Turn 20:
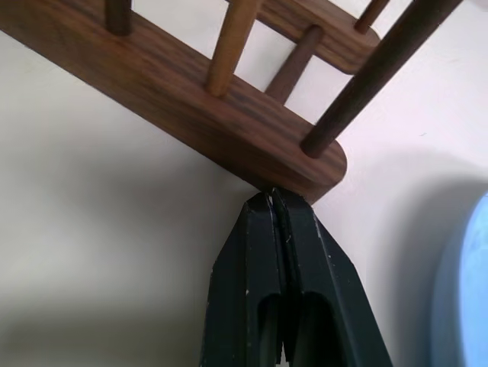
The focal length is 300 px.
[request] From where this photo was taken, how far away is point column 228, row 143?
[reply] About 9.6 centimeters.
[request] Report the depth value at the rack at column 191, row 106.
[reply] Close to 9.3 centimeters.
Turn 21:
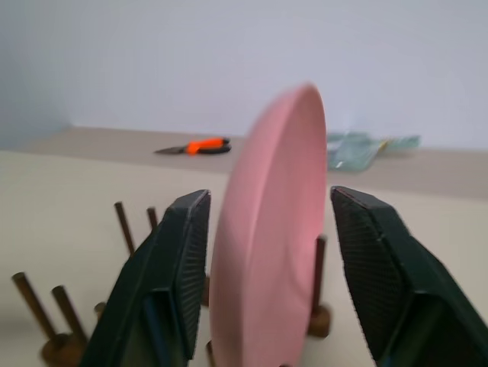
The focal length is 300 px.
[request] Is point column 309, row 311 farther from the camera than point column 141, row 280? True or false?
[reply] true
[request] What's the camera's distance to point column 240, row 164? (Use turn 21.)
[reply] Somewhere near 9.8 centimeters.
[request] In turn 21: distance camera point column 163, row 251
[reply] Roughly 6.6 centimeters.
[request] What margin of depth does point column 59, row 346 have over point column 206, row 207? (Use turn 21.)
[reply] Around 13.2 centimeters, I think.
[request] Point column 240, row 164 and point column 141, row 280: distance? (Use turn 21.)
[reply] 5.0 centimeters
